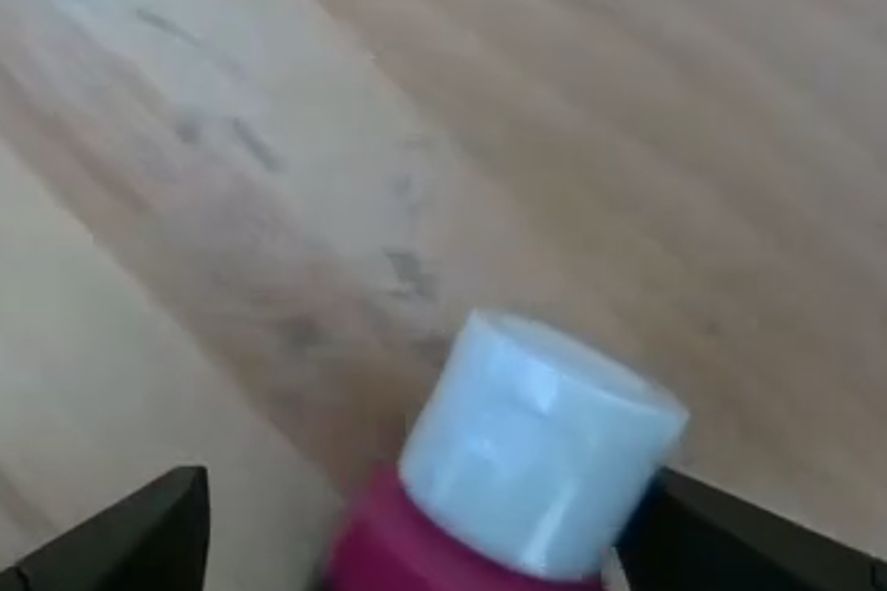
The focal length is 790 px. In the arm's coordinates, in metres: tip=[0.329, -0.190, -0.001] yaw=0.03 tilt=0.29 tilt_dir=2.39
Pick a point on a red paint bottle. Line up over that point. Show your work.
Red paint bottle: pixel (463, 575)
Spot straight below the gripper: (406, 486)
Error right in the picture ~ 0.009 m
Error up in the picture ~ -0.002 m
Picture right, in the arm's axes = (cos(yaw), sin(yaw)) = (cos(0.03), sin(0.03)) = (1.000, 0.030)
Picture up, in the arm's axes = (-sin(yaw), cos(yaw)) = (-0.030, 1.000)
Move = error right * picture right + error up * picture up = 0.009 * (1.000, 0.030) + (-0.002) * (-0.030, 1.000) = (0.009, -0.002) m
Target = tip + move = (0.329, -0.190) + (0.009, -0.002) = (0.338, -0.192) m
Length of the move = sqrt(0.009**2 + (-0.002)**2) = 0.009 m
Lined up before the move (within 0.02 m)? 0.009 < 0.02, so yes
